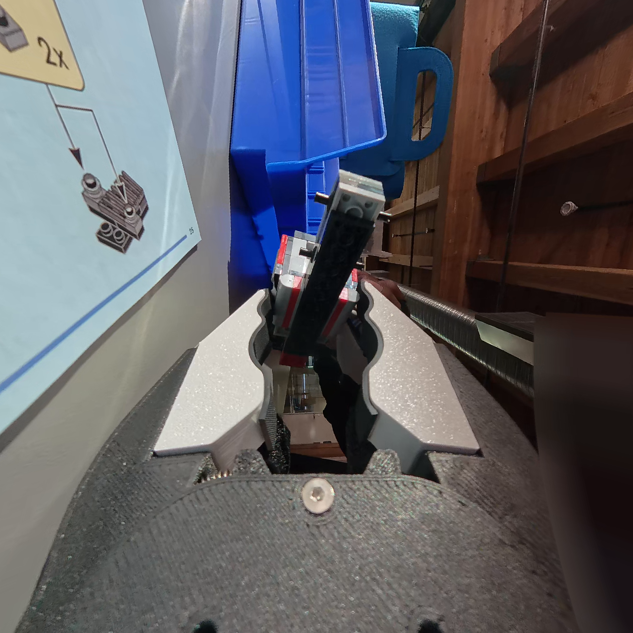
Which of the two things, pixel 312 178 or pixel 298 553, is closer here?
pixel 298 553

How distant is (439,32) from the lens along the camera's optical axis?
14.675ft

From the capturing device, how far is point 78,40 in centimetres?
5.9

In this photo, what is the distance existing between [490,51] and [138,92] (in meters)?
4.901

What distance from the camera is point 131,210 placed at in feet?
0.243

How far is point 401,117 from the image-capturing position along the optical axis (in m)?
0.512

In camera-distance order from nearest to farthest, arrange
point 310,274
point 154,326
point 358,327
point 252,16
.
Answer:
point 154,326 → point 310,274 → point 358,327 → point 252,16

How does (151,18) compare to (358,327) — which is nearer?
(151,18)

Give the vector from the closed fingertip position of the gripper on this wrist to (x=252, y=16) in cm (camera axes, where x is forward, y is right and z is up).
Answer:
(6.3, -5.3, 22.7)

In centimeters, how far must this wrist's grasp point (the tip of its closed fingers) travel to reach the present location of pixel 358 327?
3.4

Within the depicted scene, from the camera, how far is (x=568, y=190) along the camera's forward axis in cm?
261.5

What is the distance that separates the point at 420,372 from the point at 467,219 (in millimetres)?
4370

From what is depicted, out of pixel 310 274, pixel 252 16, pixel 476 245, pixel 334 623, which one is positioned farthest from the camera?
pixel 476 245

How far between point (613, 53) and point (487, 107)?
1.274m

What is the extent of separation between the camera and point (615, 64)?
218.5cm

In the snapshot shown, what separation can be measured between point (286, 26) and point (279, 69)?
4.7 centimetres

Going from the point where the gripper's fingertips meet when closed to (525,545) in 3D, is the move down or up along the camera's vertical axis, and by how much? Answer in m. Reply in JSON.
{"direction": "down", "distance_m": 0.057}

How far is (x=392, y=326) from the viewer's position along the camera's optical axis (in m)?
0.101

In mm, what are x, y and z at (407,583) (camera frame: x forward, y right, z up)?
(40, 14, -41)

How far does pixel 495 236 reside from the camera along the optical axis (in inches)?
144.33

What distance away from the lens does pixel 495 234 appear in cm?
368.4

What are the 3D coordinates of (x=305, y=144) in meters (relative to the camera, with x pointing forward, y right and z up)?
(0.173, -0.007, 0.112)

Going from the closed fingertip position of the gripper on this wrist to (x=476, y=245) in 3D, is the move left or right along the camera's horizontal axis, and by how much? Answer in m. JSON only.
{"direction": "right", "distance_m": 2.274}

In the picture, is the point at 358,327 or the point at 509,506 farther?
the point at 358,327

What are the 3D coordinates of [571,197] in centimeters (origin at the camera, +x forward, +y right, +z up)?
(258.4, 248.1, 115.3)

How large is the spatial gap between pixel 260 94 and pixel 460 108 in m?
4.405

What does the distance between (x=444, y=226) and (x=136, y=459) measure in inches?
168.24
